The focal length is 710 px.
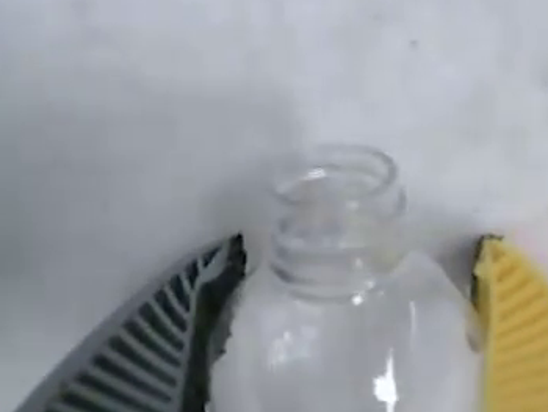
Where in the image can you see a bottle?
(337, 387)

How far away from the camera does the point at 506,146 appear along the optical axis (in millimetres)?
116

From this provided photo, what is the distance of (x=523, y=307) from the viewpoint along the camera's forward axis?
4.08 inches

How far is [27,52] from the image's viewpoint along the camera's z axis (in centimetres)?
11.5

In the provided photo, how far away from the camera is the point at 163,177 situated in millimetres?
123

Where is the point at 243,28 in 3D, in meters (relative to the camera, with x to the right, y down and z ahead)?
(-0.005, -0.028, 0.111)

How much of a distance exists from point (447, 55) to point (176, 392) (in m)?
0.065

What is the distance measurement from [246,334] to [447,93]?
0.050 metres

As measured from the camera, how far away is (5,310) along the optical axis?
0.447ft

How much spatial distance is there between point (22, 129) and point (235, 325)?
49mm

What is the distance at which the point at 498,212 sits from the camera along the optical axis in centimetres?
12.2

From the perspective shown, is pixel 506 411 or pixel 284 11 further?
pixel 284 11

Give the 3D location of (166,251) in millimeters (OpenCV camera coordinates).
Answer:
(-19, 8, 129)

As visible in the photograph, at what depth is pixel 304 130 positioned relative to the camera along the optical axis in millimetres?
117

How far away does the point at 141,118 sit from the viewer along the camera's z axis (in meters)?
0.118

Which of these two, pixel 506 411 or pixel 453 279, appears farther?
pixel 453 279

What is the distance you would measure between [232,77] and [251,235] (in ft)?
0.094
